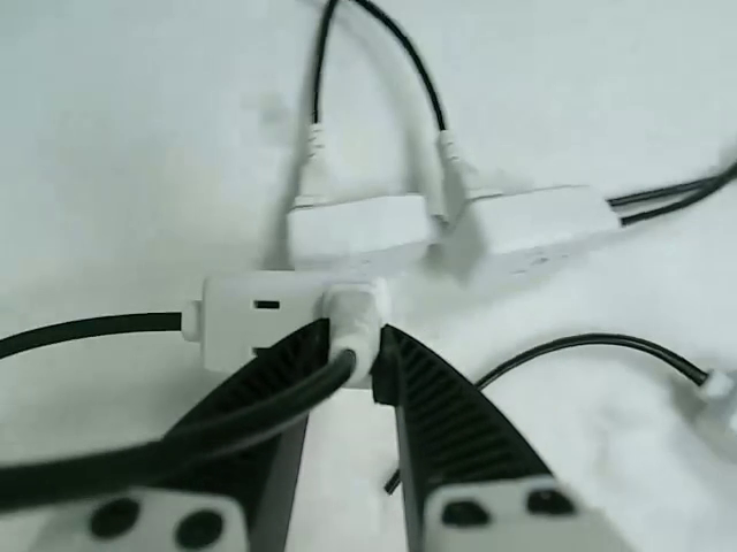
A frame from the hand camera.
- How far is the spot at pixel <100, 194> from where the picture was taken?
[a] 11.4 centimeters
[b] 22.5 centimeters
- b
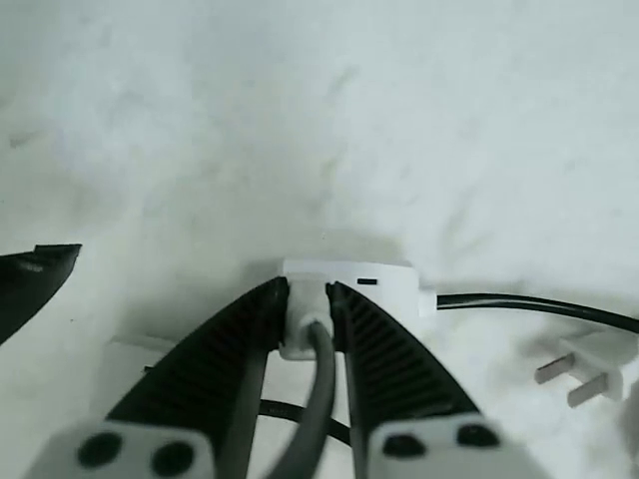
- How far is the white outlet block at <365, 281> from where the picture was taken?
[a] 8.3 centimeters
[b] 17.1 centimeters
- b
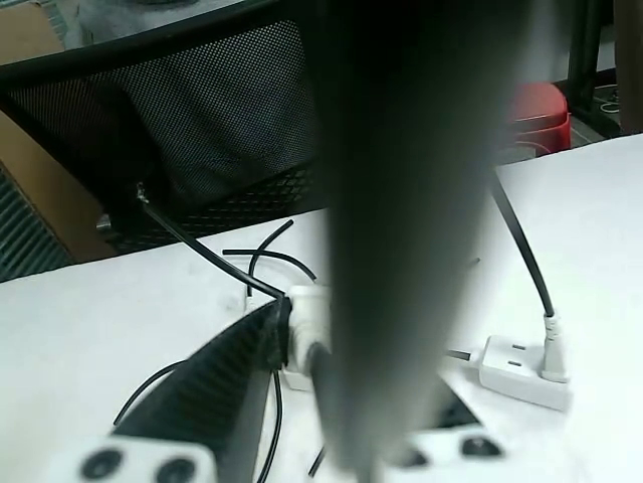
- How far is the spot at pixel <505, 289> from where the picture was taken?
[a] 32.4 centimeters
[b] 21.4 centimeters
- a
